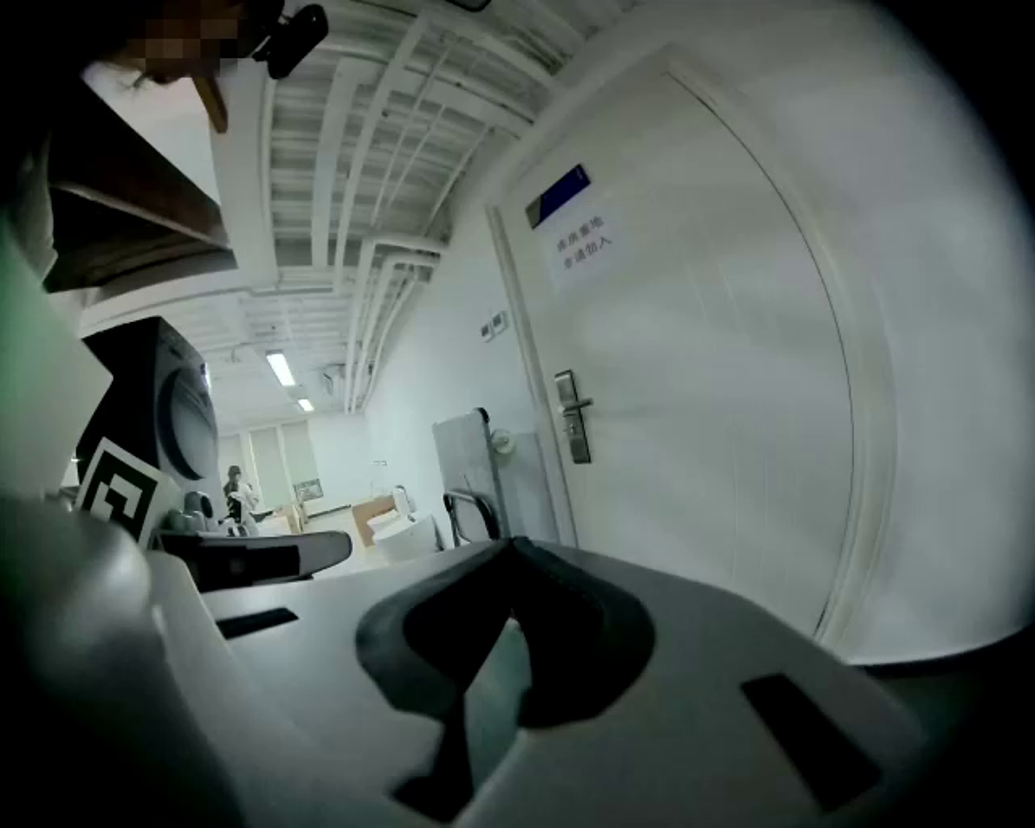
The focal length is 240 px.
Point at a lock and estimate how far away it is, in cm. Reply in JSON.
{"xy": [571, 416], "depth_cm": 82.5}
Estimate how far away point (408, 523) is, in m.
2.29
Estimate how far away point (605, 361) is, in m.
0.71
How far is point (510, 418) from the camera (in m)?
1.14
